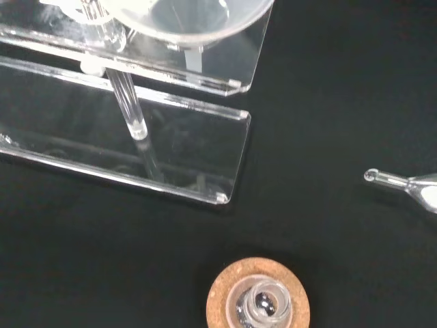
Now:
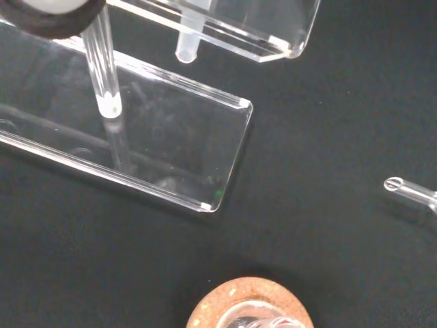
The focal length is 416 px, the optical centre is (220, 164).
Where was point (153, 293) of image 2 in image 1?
[182, 271]
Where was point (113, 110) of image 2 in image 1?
[141, 133]
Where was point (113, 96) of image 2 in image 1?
[139, 122]
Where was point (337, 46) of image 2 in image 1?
[322, 59]
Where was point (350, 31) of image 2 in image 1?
[333, 45]
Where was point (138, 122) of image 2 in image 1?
[161, 140]
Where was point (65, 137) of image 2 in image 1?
[107, 158]
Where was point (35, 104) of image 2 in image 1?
[82, 134]
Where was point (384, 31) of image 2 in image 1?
[363, 40]
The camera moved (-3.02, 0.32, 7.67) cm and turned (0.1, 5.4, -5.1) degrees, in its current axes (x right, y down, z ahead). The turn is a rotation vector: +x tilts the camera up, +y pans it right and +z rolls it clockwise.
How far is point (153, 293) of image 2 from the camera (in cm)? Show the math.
Same point in image 1: (182, 271)
Lens distortion: small
Corrected for the turn = (182, 271) rotated by (-0.1, -5.4, 5.1) degrees = (132, 268)
Parallax in y = 268 − 293 = -25 px
Pixels from centre = 268 − 164 = 104 px
Depth = (focal length × move down − pixels from centre × move ahead) ÷ parallax = (416 × 0.32 − 104 × 7.67) ÷ (-25) = (133.12 − 797.68) ÷ (-25) = -664.56 ÷ (-25) = 26.6 cm
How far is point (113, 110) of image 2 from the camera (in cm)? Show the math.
Same point in image 1: (141, 133)
Lens distortion: small
Corrected for the turn = (141, 133) rotated by (-0.1, -5.4, 5.1) degrees = (103, 124)
Parallax in y = 124 − 110 = 14 px
Pixels from centre = 124 − 164 = -40 px
Depth = (focal length × move down − pixels from centre × move ahead) ÷ parallax = (416 × 0.32 − (-40) × 7.67) ÷ 14 = (133.12 − (-306.8)) ÷ 14 = 439.92 ÷ 14 = 31.4 cm
